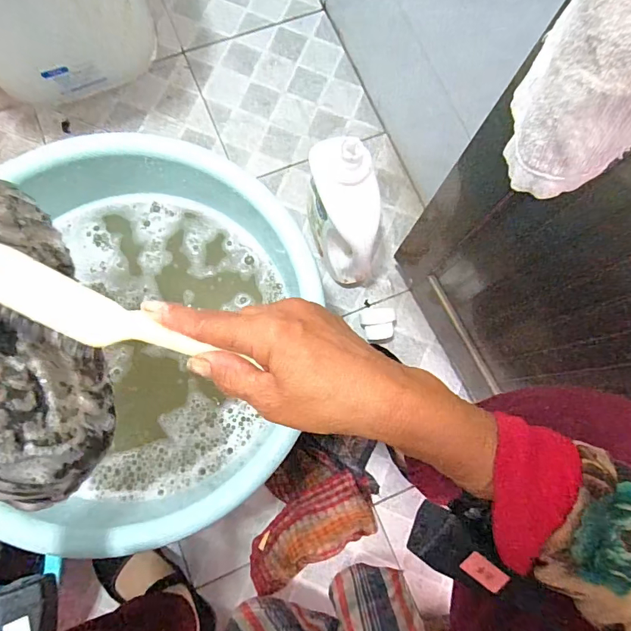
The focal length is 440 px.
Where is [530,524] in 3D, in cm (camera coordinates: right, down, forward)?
(10.0, 9.7, 20.3)

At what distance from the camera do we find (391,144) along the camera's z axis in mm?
847

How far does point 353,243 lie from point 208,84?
0.489 m

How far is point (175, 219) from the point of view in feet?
1.880

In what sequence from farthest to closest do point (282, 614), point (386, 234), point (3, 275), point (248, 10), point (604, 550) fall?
point (248, 10) > point (386, 234) > point (282, 614) > point (3, 275) > point (604, 550)

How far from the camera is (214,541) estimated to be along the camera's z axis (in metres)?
0.686

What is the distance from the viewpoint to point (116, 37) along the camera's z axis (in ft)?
2.354

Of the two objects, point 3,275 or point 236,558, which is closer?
point 3,275

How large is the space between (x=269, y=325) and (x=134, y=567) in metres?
0.584

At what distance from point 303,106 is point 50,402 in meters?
0.757

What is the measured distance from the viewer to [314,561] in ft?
2.167

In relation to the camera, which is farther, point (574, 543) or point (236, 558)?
point (236, 558)

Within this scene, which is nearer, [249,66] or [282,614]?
[282,614]

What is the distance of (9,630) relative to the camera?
249mm

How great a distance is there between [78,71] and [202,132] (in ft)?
0.719

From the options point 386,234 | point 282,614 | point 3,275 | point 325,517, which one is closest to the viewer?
point 3,275

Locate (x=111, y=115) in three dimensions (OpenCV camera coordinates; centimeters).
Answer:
(-38.3, -37.7, 82.2)

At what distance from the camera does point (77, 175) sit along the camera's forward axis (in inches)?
20.22

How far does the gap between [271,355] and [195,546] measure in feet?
1.925

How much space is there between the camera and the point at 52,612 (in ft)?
0.870

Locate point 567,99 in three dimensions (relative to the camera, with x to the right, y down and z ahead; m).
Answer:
(0.106, -0.091, 0.184)

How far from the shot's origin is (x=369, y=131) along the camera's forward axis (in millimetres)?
854

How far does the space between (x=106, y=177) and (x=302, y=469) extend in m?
0.499
